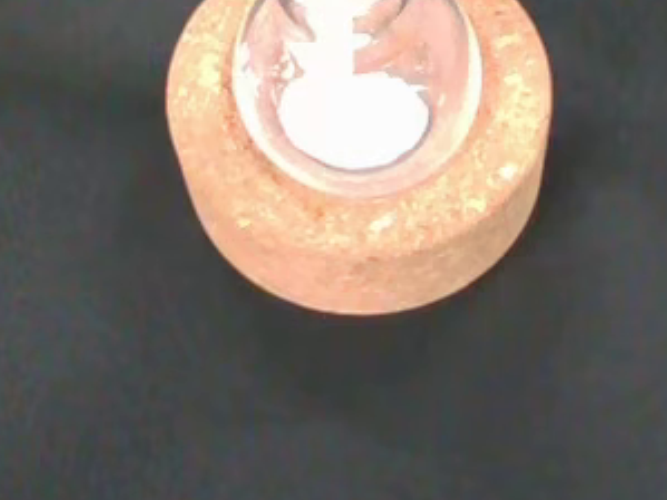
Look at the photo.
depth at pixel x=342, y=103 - 27 cm
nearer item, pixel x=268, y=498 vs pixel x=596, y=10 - pixel x=268, y=498
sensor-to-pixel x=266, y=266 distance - 28 cm
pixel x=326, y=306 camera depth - 29 cm
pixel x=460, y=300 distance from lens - 29 cm
